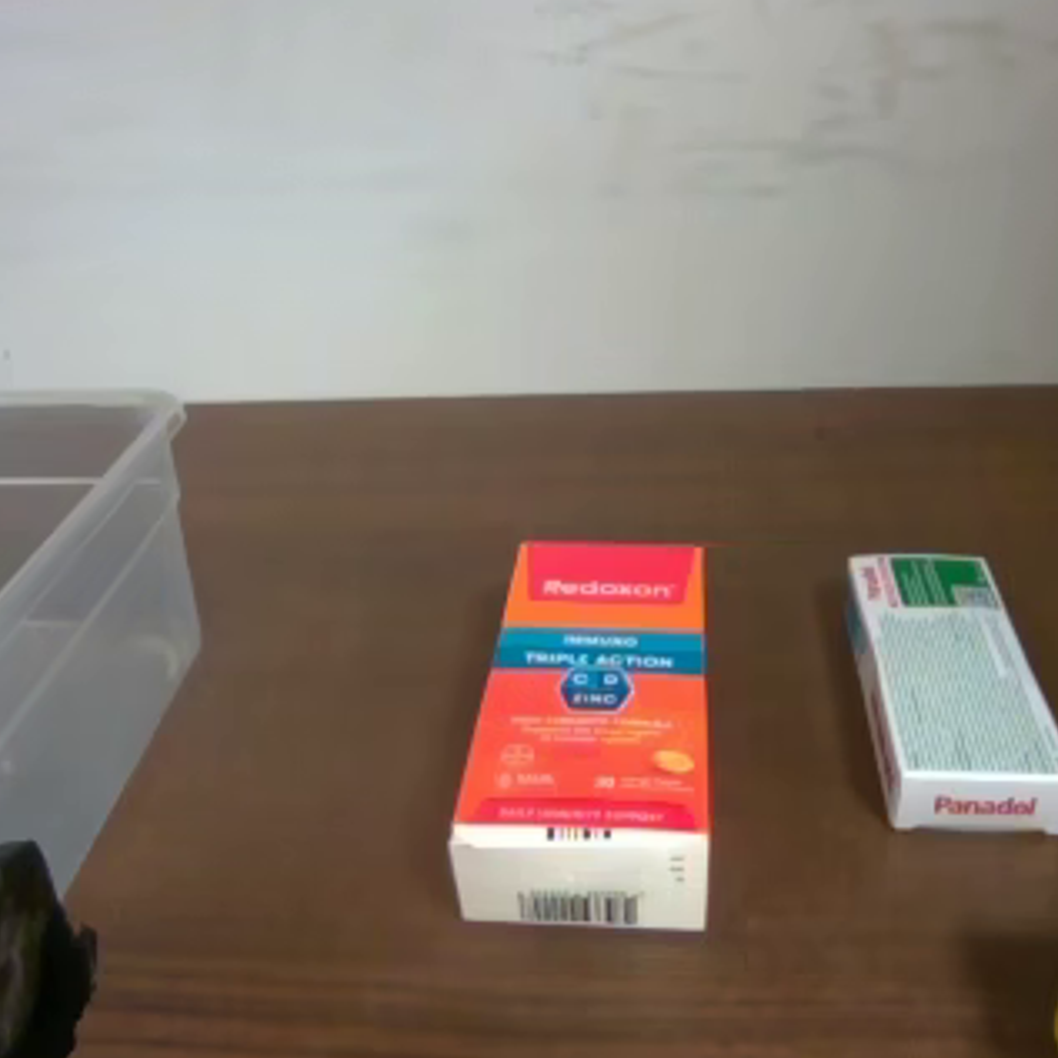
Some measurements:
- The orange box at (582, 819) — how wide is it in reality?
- ~7 centimeters
